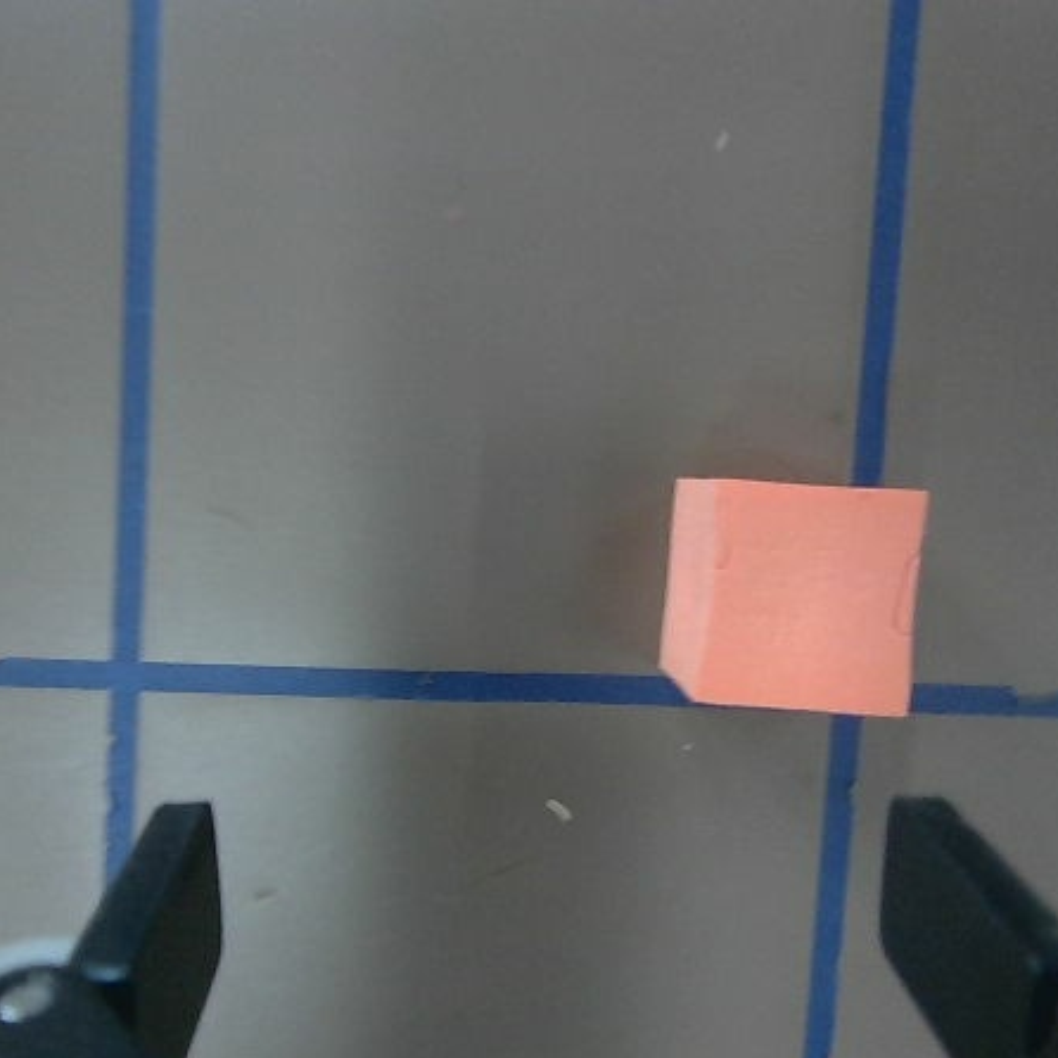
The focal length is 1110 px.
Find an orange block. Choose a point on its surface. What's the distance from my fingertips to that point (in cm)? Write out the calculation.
Where the fingertips would meet: pixel (548, 834), depth ≈ 15.9 cm
Orange block: pixel (793, 580), depth ≈ 30.7 cm
Ahead = object depth − fingertip depth = 30.7 − 15.9 = 14.8 cm
Right of the fingertips ≈ 7.8 cm
Down from the fingertips ≈ -3.5 cm
Distance = √(ahead² + right² + down²) = √(14.8² + 7.8² + (-3.5)²) = 17.1 cm
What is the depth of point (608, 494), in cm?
36.6
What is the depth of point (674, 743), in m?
0.372
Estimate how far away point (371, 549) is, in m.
0.369
